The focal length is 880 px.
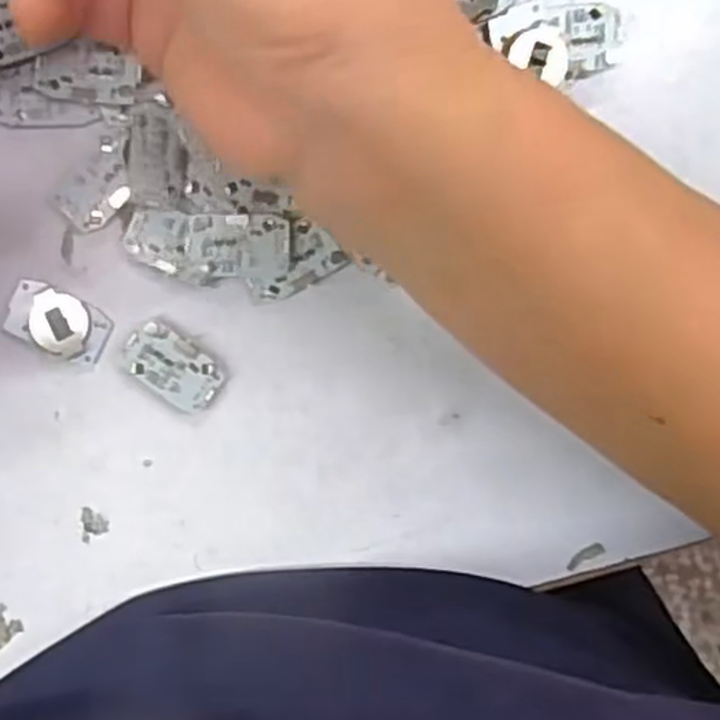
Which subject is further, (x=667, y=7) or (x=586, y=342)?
(x=667, y=7)

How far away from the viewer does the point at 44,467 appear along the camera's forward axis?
0.258m

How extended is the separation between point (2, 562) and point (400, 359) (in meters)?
0.138

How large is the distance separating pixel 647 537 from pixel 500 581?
4.8 centimetres

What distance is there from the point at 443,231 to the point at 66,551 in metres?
0.154

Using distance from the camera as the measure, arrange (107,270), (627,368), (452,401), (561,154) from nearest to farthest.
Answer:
(561,154), (627,368), (107,270), (452,401)

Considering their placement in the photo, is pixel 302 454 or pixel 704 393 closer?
pixel 704 393

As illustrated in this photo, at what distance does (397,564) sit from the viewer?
0.927 feet

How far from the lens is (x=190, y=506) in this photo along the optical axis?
27.0 centimetres

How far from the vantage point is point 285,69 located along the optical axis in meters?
0.176

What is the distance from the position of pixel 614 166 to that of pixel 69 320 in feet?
0.489

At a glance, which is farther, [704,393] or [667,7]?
[667,7]

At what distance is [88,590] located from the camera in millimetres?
266

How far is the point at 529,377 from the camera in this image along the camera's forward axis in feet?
0.762

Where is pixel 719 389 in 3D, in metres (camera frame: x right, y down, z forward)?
(0.076, 0.006, 0.209)

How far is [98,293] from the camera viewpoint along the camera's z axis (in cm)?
25.3

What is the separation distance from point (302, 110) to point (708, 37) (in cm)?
15.0

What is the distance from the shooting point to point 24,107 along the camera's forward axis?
9.37 inches

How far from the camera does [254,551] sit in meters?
0.276

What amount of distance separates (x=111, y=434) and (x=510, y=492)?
12.6 centimetres

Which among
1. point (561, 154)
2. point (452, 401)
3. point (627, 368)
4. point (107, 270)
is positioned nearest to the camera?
point (561, 154)

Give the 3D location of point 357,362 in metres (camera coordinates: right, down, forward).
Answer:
(-0.002, 0.001, 0.269)

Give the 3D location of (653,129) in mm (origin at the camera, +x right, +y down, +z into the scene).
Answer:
(84, -68, 278)
